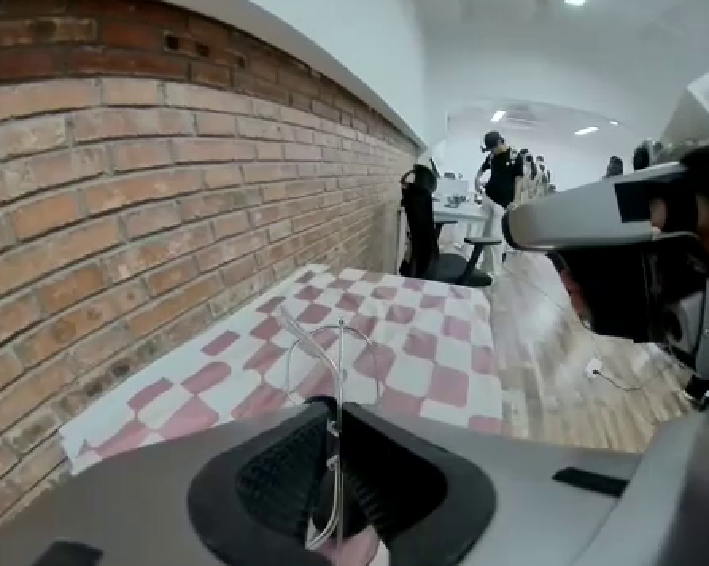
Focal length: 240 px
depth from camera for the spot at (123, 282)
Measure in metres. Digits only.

0.306

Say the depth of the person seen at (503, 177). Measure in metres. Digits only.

2.182

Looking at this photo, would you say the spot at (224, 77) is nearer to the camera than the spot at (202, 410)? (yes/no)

no

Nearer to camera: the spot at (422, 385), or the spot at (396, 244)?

spot at (422, 385)

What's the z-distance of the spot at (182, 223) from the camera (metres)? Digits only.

0.401

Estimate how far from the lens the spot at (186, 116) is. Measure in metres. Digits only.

0.352

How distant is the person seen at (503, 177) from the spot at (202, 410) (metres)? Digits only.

2.883

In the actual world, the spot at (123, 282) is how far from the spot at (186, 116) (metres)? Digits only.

0.341

